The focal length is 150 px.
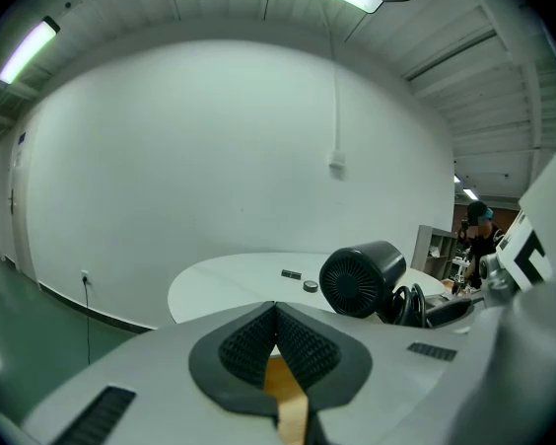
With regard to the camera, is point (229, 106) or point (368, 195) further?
point (368, 195)

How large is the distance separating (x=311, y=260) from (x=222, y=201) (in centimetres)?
55.9

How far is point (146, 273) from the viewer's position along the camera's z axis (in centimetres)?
70.1

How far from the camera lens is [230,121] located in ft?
2.39

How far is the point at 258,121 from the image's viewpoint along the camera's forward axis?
0.76m

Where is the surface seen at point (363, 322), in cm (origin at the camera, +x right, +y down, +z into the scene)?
(5.0, 5.7, 6.9)

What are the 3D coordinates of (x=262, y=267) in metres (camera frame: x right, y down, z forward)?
(-0.063, 0.187, 0.592)

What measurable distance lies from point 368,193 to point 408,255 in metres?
0.77

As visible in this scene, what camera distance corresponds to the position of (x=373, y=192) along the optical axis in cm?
94.6

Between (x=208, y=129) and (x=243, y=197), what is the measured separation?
1.427 ft

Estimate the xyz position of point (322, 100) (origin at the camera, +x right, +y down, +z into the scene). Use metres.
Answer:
(0.296, -0.816, 0.820)

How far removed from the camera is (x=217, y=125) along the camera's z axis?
71.8 centimetres

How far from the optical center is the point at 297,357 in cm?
7.2

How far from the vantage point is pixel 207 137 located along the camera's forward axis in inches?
28.14

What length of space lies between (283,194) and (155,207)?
72.3 centimetres

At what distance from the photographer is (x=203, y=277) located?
445 millimetres

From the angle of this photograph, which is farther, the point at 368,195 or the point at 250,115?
the point at 368,195

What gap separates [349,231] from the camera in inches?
36.50

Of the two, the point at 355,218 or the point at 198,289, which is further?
the point at 355,218

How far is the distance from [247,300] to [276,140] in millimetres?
800

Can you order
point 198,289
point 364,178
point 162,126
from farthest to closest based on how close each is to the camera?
point 364,178 > point 162,126 > point 198,289

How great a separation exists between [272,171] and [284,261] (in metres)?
0.49

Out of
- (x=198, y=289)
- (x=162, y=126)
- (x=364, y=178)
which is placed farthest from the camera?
(x=364, y=178)
